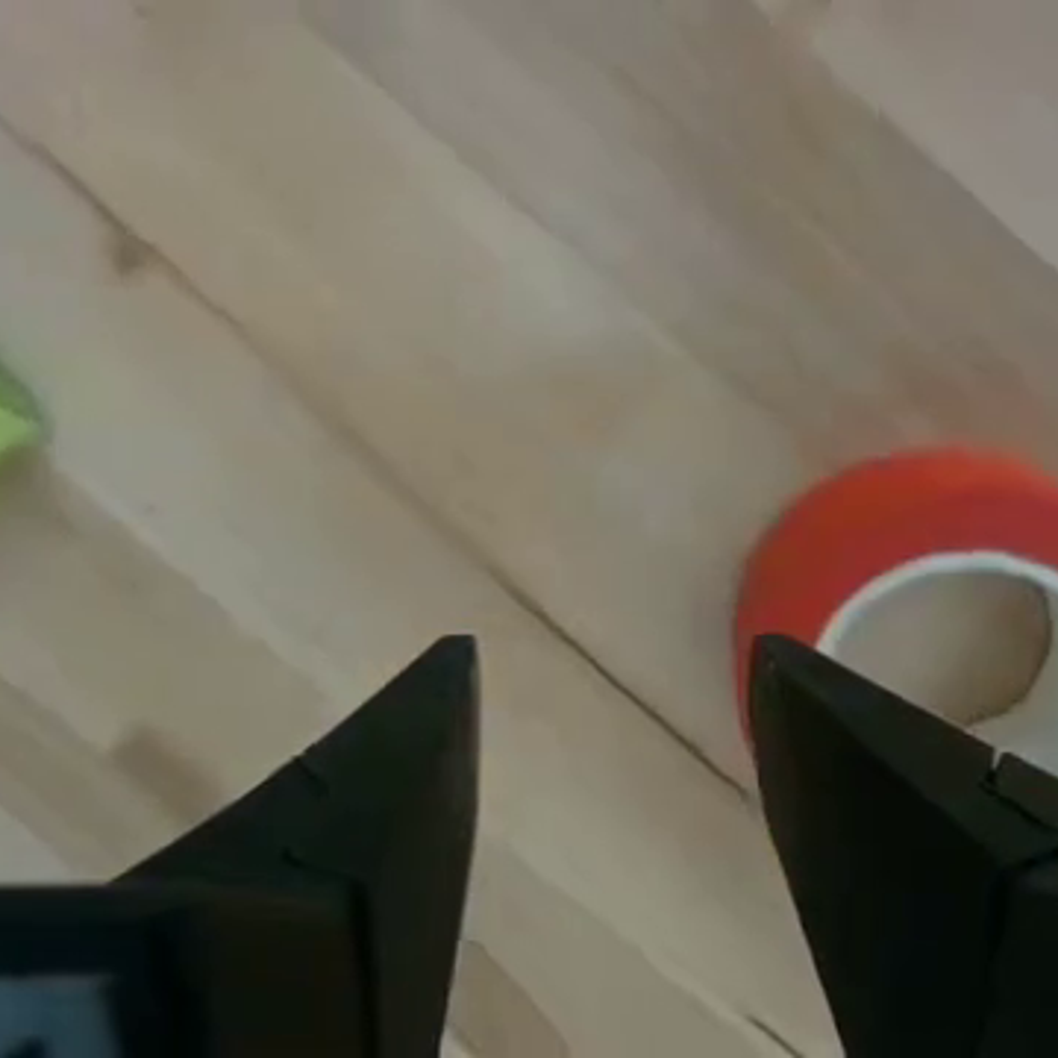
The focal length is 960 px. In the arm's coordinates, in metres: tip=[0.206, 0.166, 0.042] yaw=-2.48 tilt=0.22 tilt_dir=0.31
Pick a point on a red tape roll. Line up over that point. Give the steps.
Red tape roll: at (924, 515)
Where the gripper would land: (681, 535)
Offset right in the picture ≈ 0.038 m
Offset up in the picture ≈ 0.010 m
Picture right, in the arm's axes = (cos(yaw), sin(yaw)) = (cos(-2.48), sin(-2.48)) = (-0.789, -0.614)
Picture up, in the arm's axes = (-sin(yaw), cos(yaw)) = (0.614, -0.789)
Move = offset right * picture right + offset up * picture up = 0.038 * (-0.789, -0.614) + 0.010 * (0.614, -0.789) = (-0.024, -0.031) m
Goal = tip + move = (0.206, 0.166) + (-0.024, -0.031) = (0.182, 0.135) m
Distance to move = sqrt((-0.024)^2 + (-0.031)^2) = 0.039 m
Already lined up (within 0.02 m)? 0.039 >= 0.02, so no
